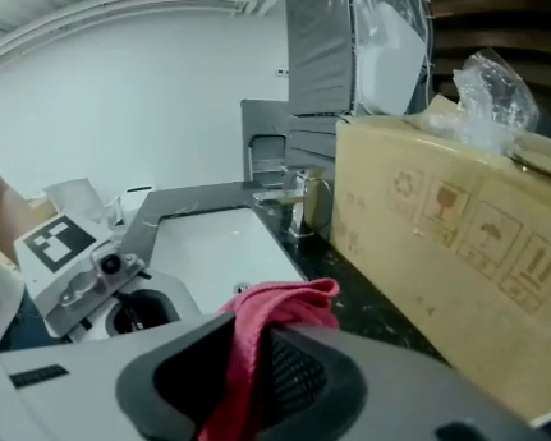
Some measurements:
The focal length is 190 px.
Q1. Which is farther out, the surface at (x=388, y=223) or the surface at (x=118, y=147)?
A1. The surface at (x=118, y=147) lies farther out.

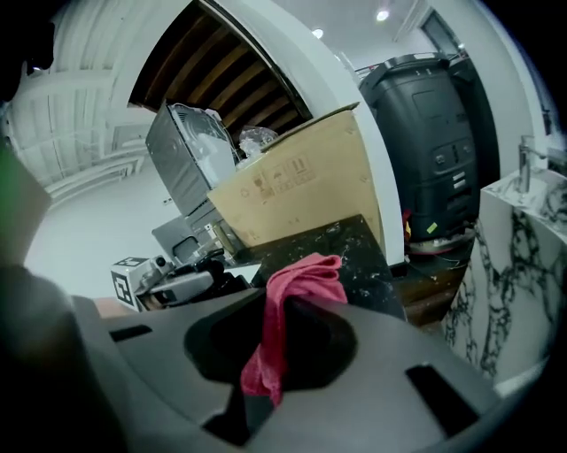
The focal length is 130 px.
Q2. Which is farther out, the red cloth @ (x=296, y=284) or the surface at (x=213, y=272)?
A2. The surface at (x=213, y=272) lies farther out.

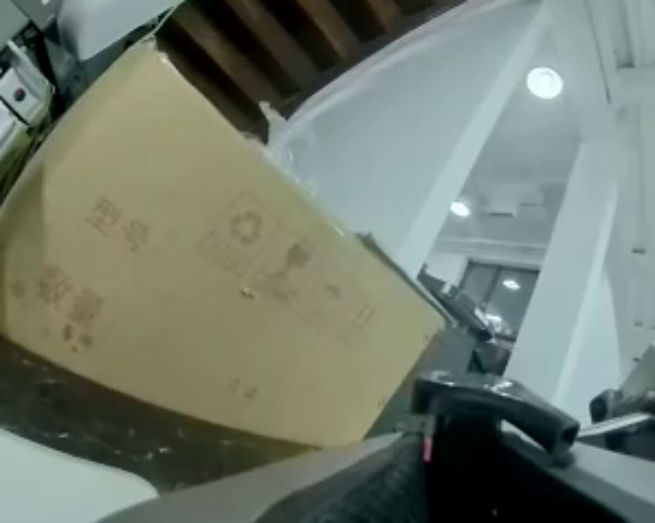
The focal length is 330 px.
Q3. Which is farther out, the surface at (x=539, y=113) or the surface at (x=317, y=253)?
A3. The surface at (x=539, y=113) lies farther out.

